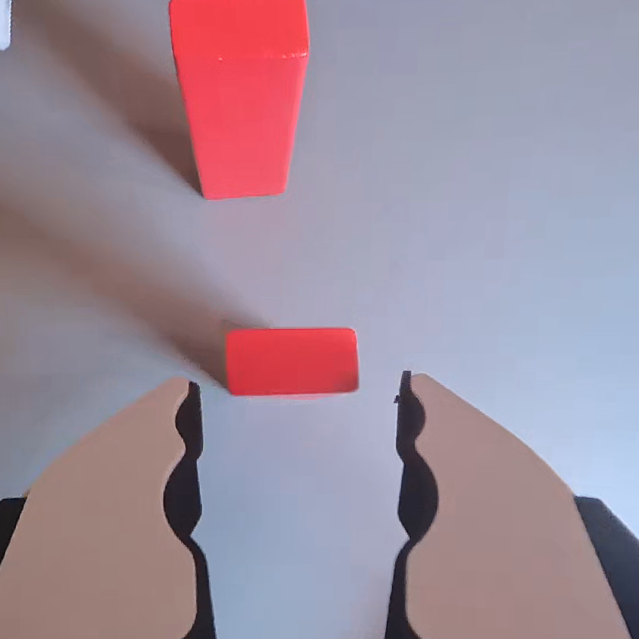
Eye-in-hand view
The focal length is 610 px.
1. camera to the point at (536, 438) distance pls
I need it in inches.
It's 9 in away.
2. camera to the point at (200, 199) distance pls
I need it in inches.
It's 9 in away.
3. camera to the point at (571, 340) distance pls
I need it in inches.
It's 9 in away.
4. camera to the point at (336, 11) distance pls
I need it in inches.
It's 10 in away.
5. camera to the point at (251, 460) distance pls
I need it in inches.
It's 9 in away.
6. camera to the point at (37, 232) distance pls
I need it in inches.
It's 9 in away.
